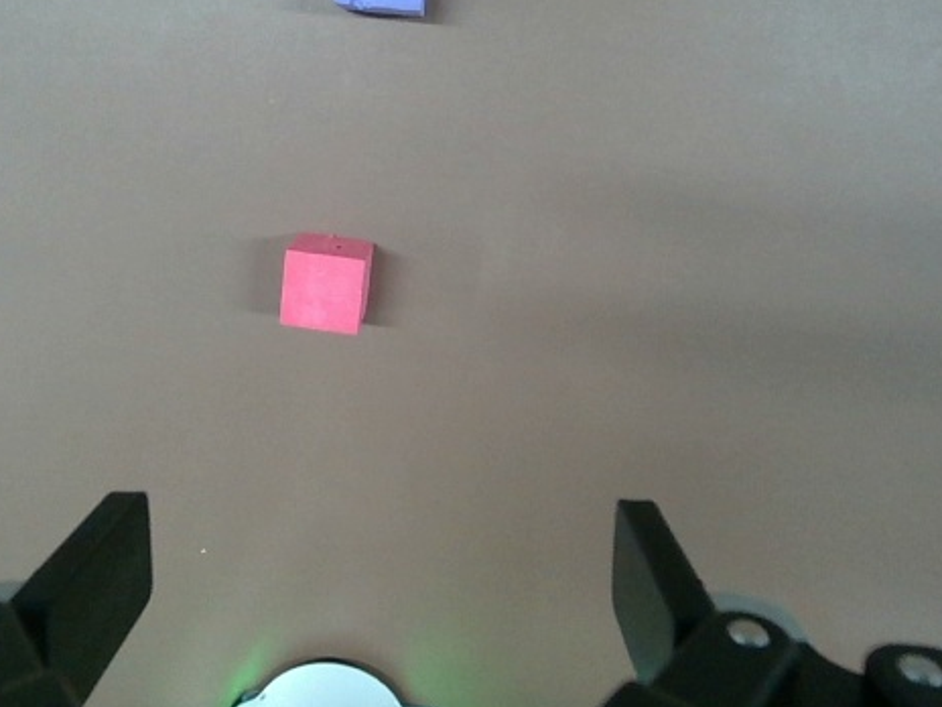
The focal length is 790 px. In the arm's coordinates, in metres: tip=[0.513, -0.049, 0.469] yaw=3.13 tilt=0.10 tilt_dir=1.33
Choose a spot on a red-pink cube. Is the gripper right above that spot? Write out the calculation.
Red-pink cube: at (325, 269)
Spot straight below the gripper: (432, 217)
Gap right in the image: about -0.078 m
Gap up in the image: about -0.028 m
Image right, in the arm's axes = (cos(yaw), sin(yaw)) = (cos(3.13), sin(3.13)) = (-1.000, 0.012)
Image up, in the arm's axes = (-sin(yaw), cos(yaw)) = (-0.012, -1.000)
Move = gap right * image right + gap up * image up = -0.078 * (-1.000, 0.012) + (-0.028) * (-0.012, -1.000) = (0.078, 0.027) m
New position = tip + move = (0.513, -0.049) + (0.078, 0.027) = (0.591, -0.022) m
Length of the move = sqrt(0.078^2 + 0.027^2) = 0.083 m
Lined up (within 0.02 m)? 0.083 >= 0.02, so no
